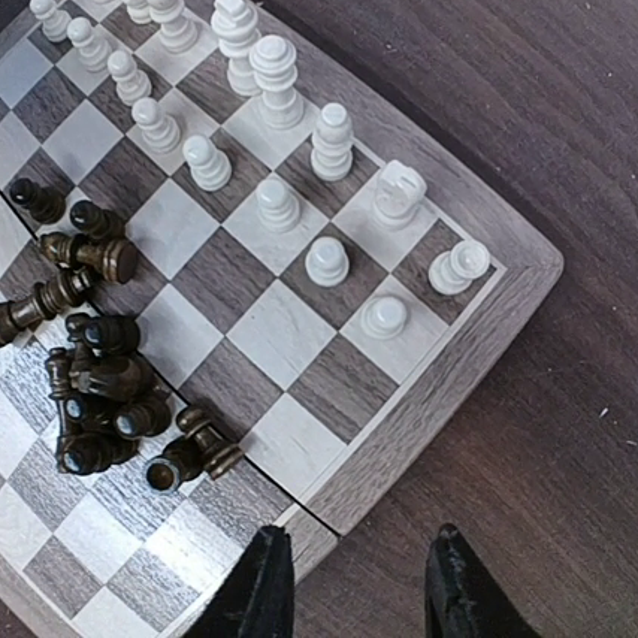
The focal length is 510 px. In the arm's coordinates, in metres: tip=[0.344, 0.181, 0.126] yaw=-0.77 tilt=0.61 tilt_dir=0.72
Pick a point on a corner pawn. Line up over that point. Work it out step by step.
Corner pawn: at (278, 205)
Going straight down, the gripper lands at: (344, 469)
Offset right in the image ≈ -0.023 m
Offset up in the image ≈ 0.095 m
Image right, in the arm's axes = (cos(yaw), sin(yaw)) = (cos(-0.77), sin(-0.77)) = (0.718, -0.696)
Image up, in the arm's axes = (-sin(yaw), cos(yaw)) = (0.696, 0.718)
Move = offset right × image right + offset up × image up = -0.023 × (0.718, -0.696) + 0.095 × (0.696, 0.718) = (0.050, 0.084) m
New position = tip + move = (0.344, 0.181) + (0.050, 0.084) = (0.394, 0.265) m
Length of the move = √(0.050² + 0.084²) = 0.098 m
Lined up to begin with (within 0.02 m)? 0.098 ≥ 0.02, so no
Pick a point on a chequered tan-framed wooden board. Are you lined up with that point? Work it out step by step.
Chequered tan-framed wooden board: at (332, 407)
Going straight down, the gripper lands at: (344, 469)
Offset right in the image ≈ -0.003 m
Offset up in the image ≈ 0.023 m
Image right, in the arm's axes = (cos(yaw), sin(yaw)) = (cos(-0.77), sin(-0.77)) = (0.718, -0.696)
Image up, in the arm's axes = (-sin(yaw), cos(yaw)) = (0.696, 0.718)
Move = offset right × image right + offset up × image up = -0.003 × (0.718, -0.696) + 0.023 × (0.696, 0.718) = (0.014, 0.019) m
New position = tip + move = (0.344, 0.181) + (0.014, 0.019) = (0.358, 0.200) m
Length of the move = √(0.014² + 0.019²) = 0.024 m
Lined up (within 0.02 m)? 0.024 ≥ 0.02, so no
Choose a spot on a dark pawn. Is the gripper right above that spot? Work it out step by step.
Dark pawn: at (42, 203)
Going straight down, the gripper lands at: (344, 469)
Offset right in the image ≈ -0.119 m
Offset up in the image ≈ 0.099 m
Image right, in the arm's axes = (cos(yaw), sin(yaw)) = (cos(-0.77), sin(-0.77)) = (0.718, -0.696)
Image up, in the arm's axes = (-sin(yaw), cos(yaw)) = (0.696, 0.718)
Move = offset right × image right + offset up × image up = -0.119 × (0.718, -0.696) + 0.099 × (0.696, 0.718) = (-0.017, 0.154) m
New position = tip + move = (0.344, 0.181) + (-0.017, 0.154) = (0.327, 0.335) m
Length of the move = √((-0.017)² + 0.154²) = 0.155 m
Lined up (within 0.02 m)? 0.155 ≥ 0.02, so no
